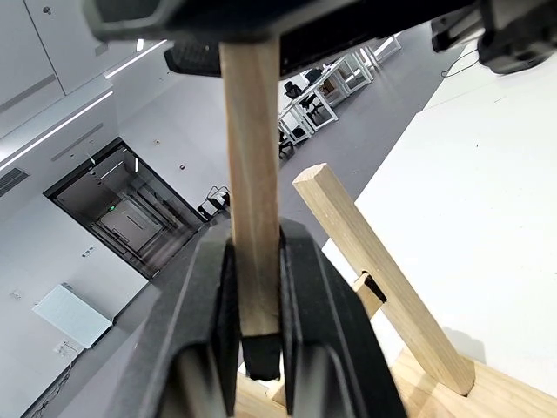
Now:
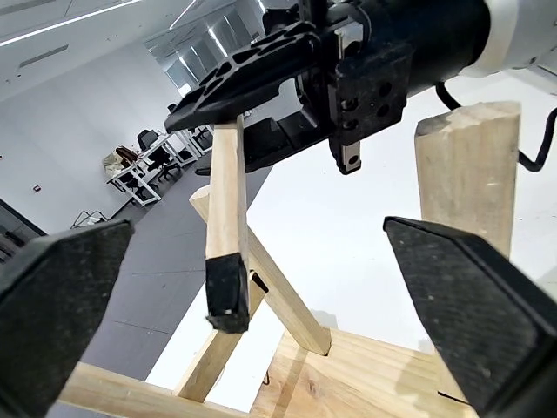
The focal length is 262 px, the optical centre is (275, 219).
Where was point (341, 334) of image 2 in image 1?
[493, 375]
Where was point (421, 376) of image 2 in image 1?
out of view
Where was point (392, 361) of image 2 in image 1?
out of view
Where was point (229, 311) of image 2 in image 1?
moved
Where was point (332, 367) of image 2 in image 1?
[472, 414]
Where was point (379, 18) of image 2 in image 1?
out of view
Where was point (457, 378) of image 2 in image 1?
on the gripper
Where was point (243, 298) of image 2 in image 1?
moved
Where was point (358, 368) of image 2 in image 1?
out of view
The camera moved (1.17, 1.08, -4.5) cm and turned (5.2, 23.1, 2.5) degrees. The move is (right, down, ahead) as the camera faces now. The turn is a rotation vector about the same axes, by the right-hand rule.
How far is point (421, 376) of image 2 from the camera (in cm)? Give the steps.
Same point in image 1: out of view, so can't triangulate
Depth by eye ≈ 23.7 cm
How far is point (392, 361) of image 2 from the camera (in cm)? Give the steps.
Same point in image 1: out of view, so can't triangulate
Depth by eye ≈ 25.6 cm
